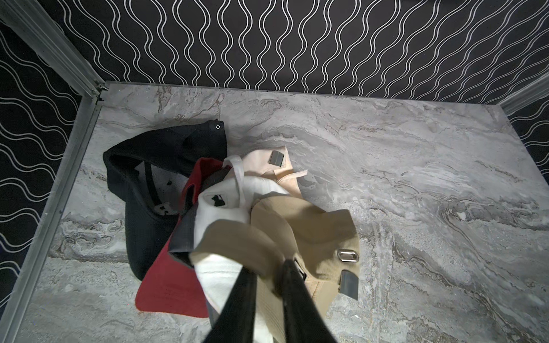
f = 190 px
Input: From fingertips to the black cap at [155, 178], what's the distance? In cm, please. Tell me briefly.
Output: That's about 35.8 centimeters.
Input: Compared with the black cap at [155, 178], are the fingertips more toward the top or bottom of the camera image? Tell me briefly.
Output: The fingertips are closer to the bottom edge than the black cap at [155, 178].
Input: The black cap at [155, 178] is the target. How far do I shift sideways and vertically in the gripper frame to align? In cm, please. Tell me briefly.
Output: It's 22.4 centimeters to the left and 10.7 centimeters down.
